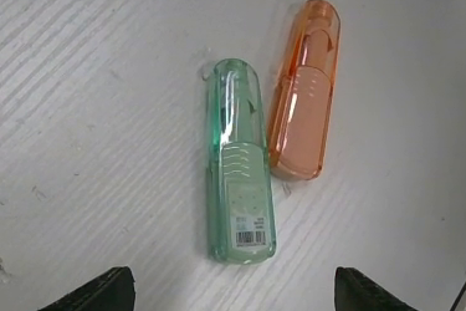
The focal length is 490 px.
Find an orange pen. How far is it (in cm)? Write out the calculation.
Pixel: (302, 102)
Edge pixels: (277, 85), (332, 93)
Apparent span = √((332 - 277)² + (93 - 85)²) = 56 px
Real span ≈ 2.5 cm
Distance = focal length · real span / apparent span = 490 · 2.5 / 56 = 21.9 cm
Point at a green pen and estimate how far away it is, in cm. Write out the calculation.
Pixel: (239, 179)
Edge pixels: (227, 60), (244, 262)
Apparent span = √((244 - 227)² + (262 - 60)²) = 203 px
Real span ≈ 8.4 cm
Distance = focal length · real span / apparent span = 490 · 8.4 / 203 = 20.3 cm
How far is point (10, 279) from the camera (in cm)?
17.0
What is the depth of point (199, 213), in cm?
20.2
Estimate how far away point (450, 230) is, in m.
0.264
